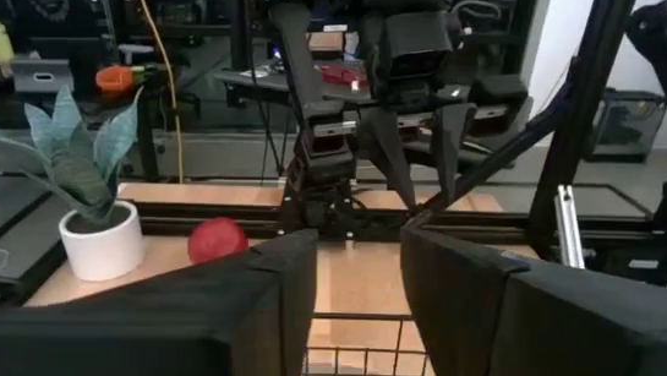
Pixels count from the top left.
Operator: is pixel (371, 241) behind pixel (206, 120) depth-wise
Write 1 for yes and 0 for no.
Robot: 0
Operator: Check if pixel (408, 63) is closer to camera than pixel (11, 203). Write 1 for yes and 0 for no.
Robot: 1
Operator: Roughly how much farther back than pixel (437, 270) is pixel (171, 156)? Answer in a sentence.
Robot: The depth offset of pixel (171, 156) relative to pixel (437, 270) is 2.4 metres.
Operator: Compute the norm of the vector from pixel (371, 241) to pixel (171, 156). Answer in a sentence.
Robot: The distance separating pixel (371, 241) and pixel (171, 156) is roughly 2.2 metres.
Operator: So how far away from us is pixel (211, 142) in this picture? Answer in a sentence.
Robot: Pixel (211, 142) lies at roughly 3.1 metres from the camera.
